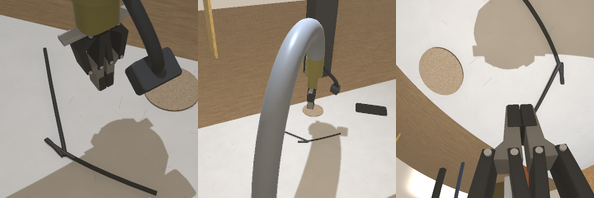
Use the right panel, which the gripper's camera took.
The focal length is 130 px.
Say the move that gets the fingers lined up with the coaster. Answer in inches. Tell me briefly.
5 inches left and 0 inches up, roughly.
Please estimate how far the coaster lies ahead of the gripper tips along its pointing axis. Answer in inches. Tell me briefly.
4 inches in the pointing direction.
